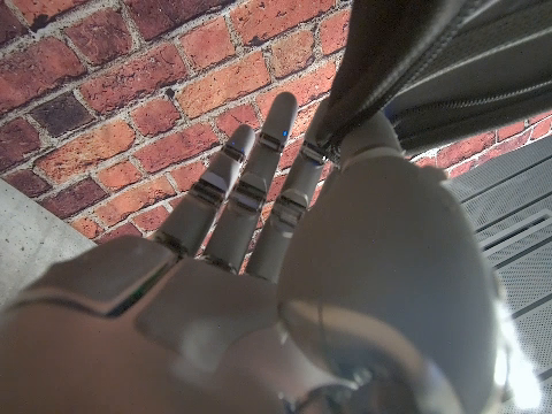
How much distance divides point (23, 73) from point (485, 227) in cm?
177.4

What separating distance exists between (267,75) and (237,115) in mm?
97

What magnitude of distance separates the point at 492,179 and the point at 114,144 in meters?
1.851

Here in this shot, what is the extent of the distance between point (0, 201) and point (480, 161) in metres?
1.284

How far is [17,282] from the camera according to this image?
562 mm

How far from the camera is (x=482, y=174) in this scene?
59.78 inches

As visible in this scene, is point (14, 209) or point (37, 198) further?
point (14, 209)

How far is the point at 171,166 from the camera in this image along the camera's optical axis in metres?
0.594

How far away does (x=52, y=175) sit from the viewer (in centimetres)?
54.0

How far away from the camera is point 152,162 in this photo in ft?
1.905

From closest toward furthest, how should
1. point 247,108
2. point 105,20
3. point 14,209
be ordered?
point 105,20
point 247,108
point 14,209

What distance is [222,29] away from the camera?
465 millimetres

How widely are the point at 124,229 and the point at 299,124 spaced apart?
1.669ft

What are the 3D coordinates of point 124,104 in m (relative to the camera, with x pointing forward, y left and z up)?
(0.501, 0.289, 0.181)

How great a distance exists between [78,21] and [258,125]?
332 millimetres

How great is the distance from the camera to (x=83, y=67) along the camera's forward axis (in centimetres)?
45.4

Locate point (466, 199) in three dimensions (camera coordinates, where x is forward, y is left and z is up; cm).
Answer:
(145.1, -109.7, 3.9)

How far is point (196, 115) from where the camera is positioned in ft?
1.769

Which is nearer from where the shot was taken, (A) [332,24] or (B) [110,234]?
(A) [332,24]

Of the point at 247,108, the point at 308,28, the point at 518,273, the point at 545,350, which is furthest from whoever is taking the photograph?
the point at 518,273

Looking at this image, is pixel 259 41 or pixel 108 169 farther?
pixel 108 169

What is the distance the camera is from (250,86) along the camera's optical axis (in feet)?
1.727

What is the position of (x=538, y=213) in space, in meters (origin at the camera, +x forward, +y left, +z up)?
(1.265, -1.330, -0.030)
